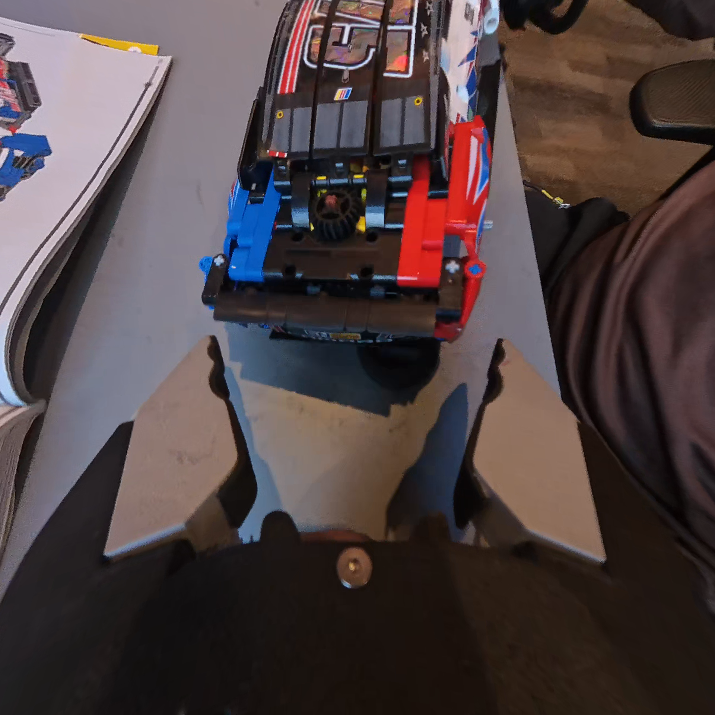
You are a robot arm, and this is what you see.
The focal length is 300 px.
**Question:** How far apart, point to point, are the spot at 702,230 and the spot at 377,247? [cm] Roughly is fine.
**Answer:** approx 25 centimetres

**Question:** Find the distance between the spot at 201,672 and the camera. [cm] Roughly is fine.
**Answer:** I'd estimate 4 centimetres.

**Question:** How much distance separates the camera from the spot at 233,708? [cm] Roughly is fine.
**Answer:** 4 centimetres or so.

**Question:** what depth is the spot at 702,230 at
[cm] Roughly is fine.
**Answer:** Depth: 20 centimetres.

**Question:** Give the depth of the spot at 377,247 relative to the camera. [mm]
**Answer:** Looks like 111 millimetres.

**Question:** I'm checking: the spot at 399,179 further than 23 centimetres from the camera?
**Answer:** no

